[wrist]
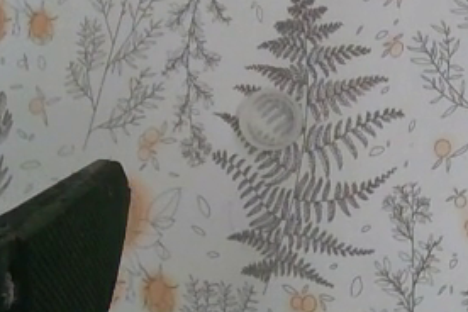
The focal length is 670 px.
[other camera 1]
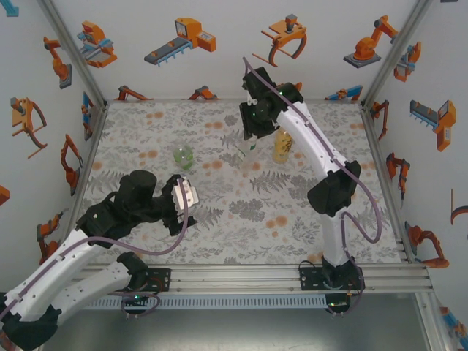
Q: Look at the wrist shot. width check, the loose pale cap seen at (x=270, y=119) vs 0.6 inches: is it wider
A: yes
